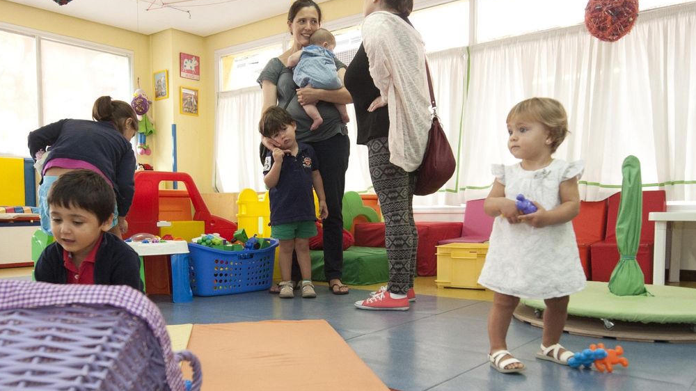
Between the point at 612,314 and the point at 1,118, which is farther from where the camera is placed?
the point at 1,118

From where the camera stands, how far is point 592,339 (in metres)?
2.13

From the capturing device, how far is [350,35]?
629 cm

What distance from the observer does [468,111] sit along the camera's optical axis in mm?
5190

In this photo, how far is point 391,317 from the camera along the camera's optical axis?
98.9 inches

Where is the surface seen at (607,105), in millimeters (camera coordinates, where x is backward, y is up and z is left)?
(-4477, 726, -2086)

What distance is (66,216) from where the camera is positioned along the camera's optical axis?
144 centimetres

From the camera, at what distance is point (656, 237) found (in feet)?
10.1

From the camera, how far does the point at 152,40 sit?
24.3 feet

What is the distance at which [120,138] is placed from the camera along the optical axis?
2262mm

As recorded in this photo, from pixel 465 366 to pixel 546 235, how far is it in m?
0.49

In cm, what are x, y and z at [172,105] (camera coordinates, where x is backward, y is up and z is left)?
(-712, 120, 234)

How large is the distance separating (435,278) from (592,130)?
1760 mm

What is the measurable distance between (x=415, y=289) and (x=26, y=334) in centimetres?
321

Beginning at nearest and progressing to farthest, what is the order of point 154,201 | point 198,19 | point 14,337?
point 14,337
point 154,201
point 198,19

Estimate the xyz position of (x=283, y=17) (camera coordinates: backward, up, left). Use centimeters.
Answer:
(-679, 224, 81)

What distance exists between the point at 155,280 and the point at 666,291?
9.13 ft

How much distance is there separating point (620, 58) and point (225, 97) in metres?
4.83

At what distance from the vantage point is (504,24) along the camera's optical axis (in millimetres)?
5183

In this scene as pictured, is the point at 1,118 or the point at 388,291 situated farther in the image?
the point at 1,118

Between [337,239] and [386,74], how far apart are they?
1.14 m

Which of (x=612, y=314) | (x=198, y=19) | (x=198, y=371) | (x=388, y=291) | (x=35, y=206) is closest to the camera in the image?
(x=198, y=371)
